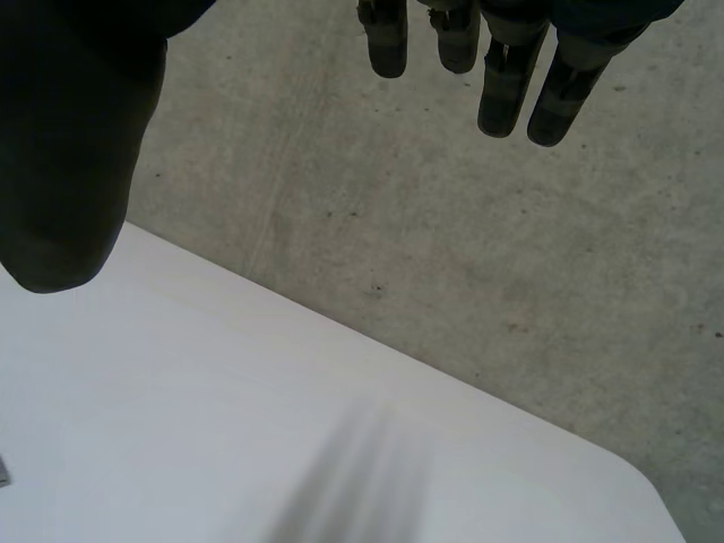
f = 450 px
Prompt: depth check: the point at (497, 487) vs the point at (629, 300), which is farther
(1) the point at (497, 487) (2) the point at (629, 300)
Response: 2

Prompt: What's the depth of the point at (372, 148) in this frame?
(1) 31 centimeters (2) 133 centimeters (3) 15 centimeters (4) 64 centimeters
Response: 4

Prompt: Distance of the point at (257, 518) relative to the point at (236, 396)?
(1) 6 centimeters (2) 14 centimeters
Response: 2

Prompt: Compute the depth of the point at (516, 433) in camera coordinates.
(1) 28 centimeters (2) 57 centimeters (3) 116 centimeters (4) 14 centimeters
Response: 2

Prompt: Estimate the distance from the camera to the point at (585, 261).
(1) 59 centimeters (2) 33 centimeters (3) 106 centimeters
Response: 1

